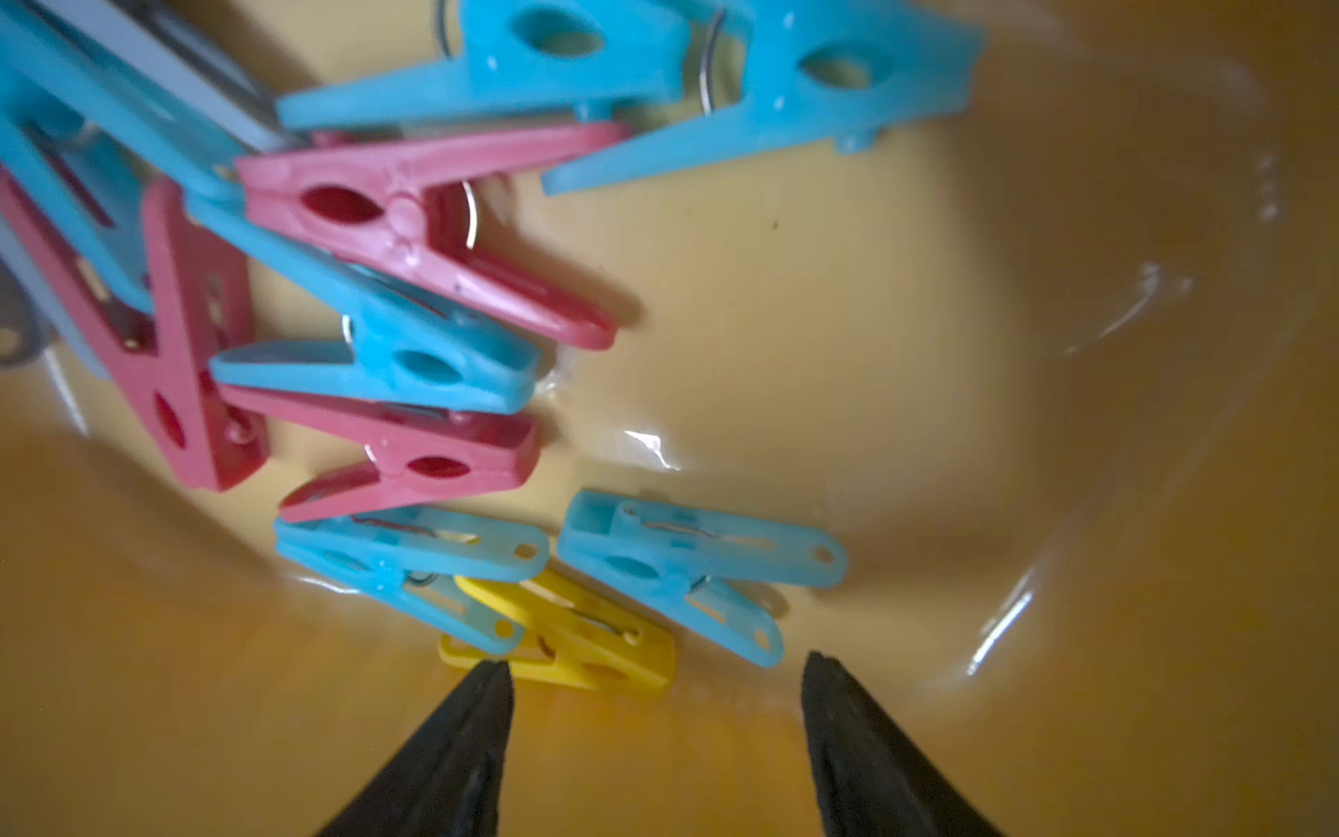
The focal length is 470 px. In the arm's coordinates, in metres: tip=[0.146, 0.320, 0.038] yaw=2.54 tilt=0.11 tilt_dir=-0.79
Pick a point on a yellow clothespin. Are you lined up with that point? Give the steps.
Yellow clothespin: pixel (588, 643)
Where the gripper would land: (671, 609)
Offset right in the picture: about -0.019 m
Offset up in the picture: about -0.003 m
Picture right, in the arm's axes = (cos(yaw), sin(yaw)) = (cos(2.54), sin(2.54)) = (-0.824, 0.566)
Picture up, in the arm's axes = (-sin(yaw), cos(yaw)) = (-0.566, -0.824)
Move = offset right * picture right + offset up * picture up = -0.019 * (-0.824, 0.566) + (-0.003) * (-0.566, -0.824) = (0.017, -0.008) m
Goal = tip + move = (0.146, 0.320) + (0.017, -0.008) = (0.163, 0.312) m
Length of the move = sqrt(0.017^2 + (-0.008)^2) = 0.019 m
Lined up (within 0.02 m)? 0.019 < 0.02, so yes
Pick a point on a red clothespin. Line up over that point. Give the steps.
Red clothespin: pixel (369, 201)
Where the gripper would land: (671, 609)
Offset right in the picture: about -0.046 m
Offset up in the picture: about 0.083 m
Picture right, in the arm's axes = (cos(yaw), sin(yaw)) = (cos(2.54), sin(2.54)) = (-0.824, 0.566)
Picture up, in the arm's axes = (-sin(yaw), cos(yaw)) = (-0.566, -0.824)
Move = offset right * picture right + offset up * picture up = -0.046 * (-0.824, 0.566) + 0.083 * (-0.566, -0.824) = (-0.009, -0.094) m
Goal = tip + move = (0.146, 0.320) + (-0.009, -0.094) = (0.137, 0.226) m
Length of the move = sqrt((-0.009)^2 + (-0.094)^2) = 0.094 m
Lined up already (within 0.02 m)? 0.094 >= 0.02, so no
